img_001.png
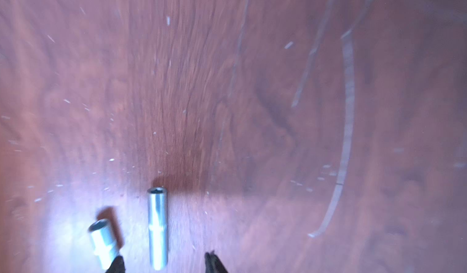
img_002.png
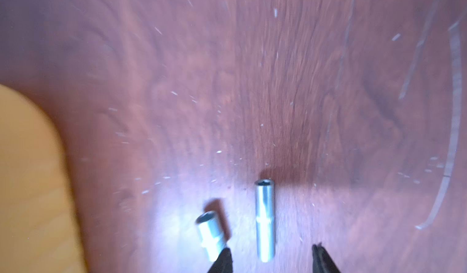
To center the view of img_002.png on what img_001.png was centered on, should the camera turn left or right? right
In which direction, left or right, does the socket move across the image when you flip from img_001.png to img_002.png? right
